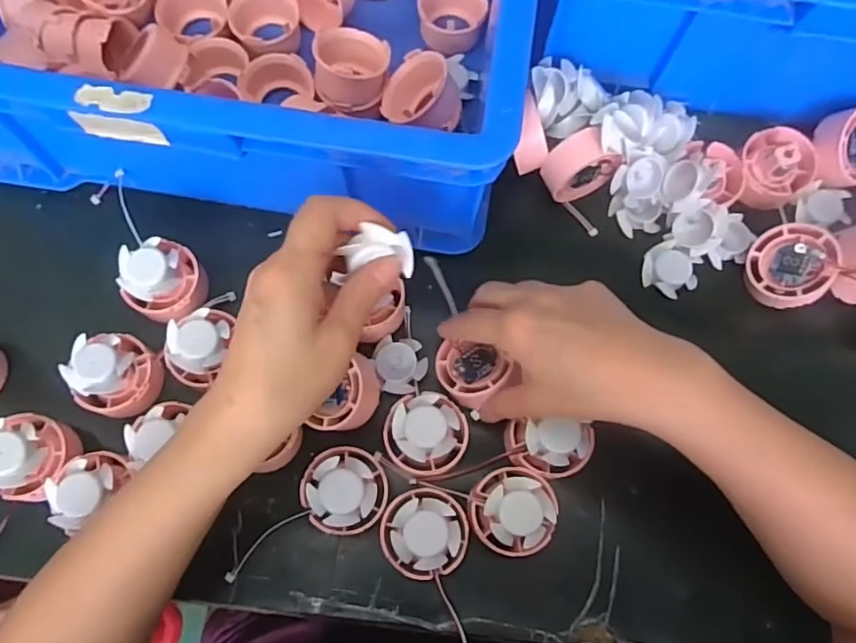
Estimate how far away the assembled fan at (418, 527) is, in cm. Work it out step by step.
Edge pixels: (424, 486), (424, 581)
Physical size ~ 5.9 cm
Size in pixels = 581 - 486 = 95 px
Focal length ~ 550 px
Distance = focal length * physical size / size in pixels = 550 * 5.9 / 95 = 34.2 cm
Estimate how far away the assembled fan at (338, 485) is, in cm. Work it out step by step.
Edge pixels: (299, 491), (388, 491)
Physical size ~ 5.7 cm
Size in pixels = 388 - 299 = 89 px
Distance = focal length * physical size / size in pixels = 550 * 5.7 / 89 = 35.2 cm
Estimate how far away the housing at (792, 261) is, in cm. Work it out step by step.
Edge pixels: (744, 266), (840, 266)
Physical size ~ 6.8 cm
Size in pixels = 840 - 744 = 96 px
Distance = focal length * physical size / size in pixels = 550 * 6.8 / 96 = 39.0 cm
